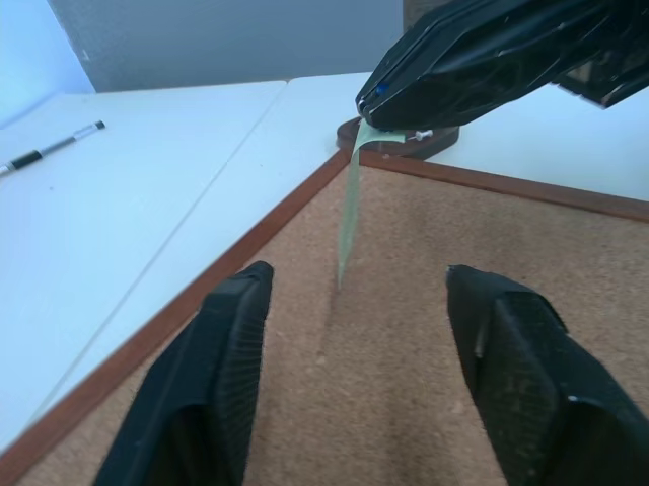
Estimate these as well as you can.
Relative to the camera, pixel (418,354) sits at a depth of 17.8 cm.
Relative to the camera, pixel (430,299) sits at a depth of 20.1 cm.
Relative to the camera, pixel (509,290) sits at a depth of 7.7 cm.
Relative to the camera, pixel (88,436) sits at a depth of 17.0 cm.
Relative to the camera, pixel (586,201) sits at a depth of 23.7 cm.
